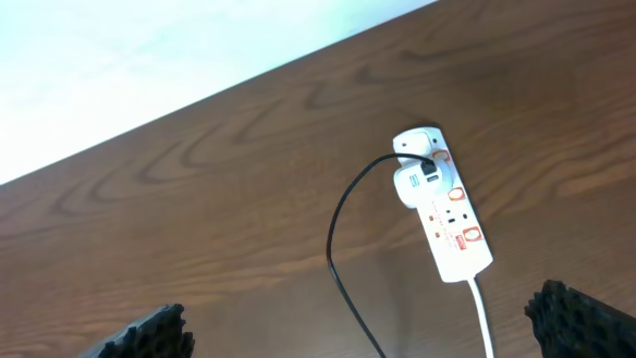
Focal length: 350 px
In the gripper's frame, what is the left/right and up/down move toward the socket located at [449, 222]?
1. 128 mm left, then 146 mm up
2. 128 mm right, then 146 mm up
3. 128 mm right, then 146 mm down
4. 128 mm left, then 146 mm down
3
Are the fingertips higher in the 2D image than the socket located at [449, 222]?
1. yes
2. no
2
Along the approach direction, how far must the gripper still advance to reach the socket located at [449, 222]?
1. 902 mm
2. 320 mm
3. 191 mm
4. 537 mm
2
